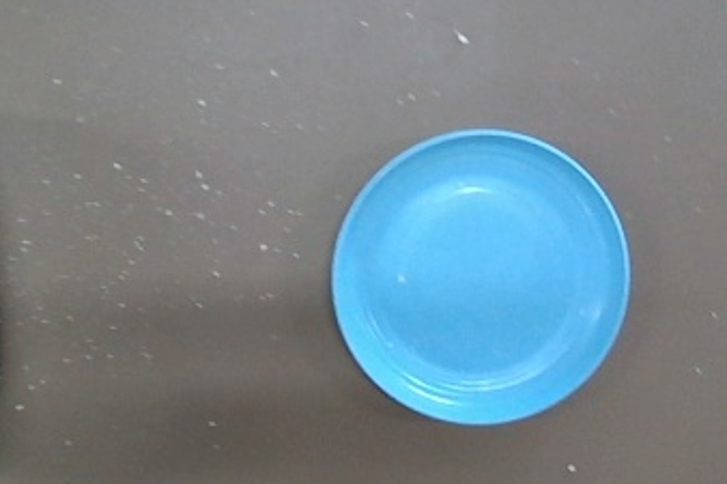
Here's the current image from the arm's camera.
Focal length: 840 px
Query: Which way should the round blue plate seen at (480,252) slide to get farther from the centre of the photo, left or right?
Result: Right
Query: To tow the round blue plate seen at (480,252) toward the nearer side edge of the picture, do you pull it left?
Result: No
